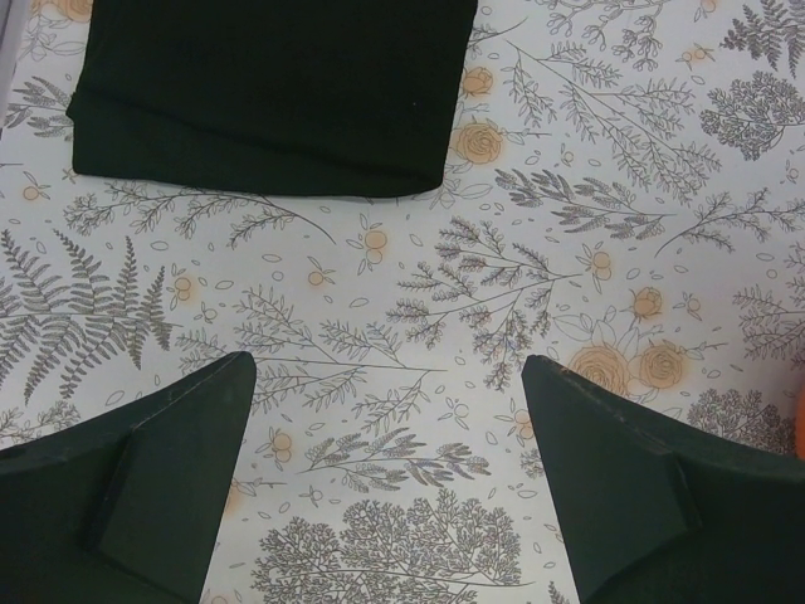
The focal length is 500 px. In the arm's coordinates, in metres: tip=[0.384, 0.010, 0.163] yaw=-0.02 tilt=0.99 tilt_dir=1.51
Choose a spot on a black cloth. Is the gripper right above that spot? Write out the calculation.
Black cloth: at (272, 97)
Spot straight below the gripper: (375, 364)
Error right in the image ≈ -0.060 m
Error up in the image ≈ 0.152 m
Image right, in the arm's axes = (cos(yaw), sin(yaw)) = (cos(-0.02), sin(-0.02)) = (1.000, -0.020)
Image up, in the arm's axes = (-sin(yaw), cos(yaw)) = (0.020, 1.000)
Move = error right · image right + error up · image up = -0.060 · (1.000, -0.020) + 0.152 · (0.020, 1.000) = (-0.057, 0.153) m
Goal = tip + move = (0.384, 0.010) + (-0.057, 0.153) = (0.327, 0.163) m
Distance to move = √((-0.057)² + 0.153²) = 0.163 m
Lined up (within 0.02 m)? 0.163 ≥ 0.02, so no
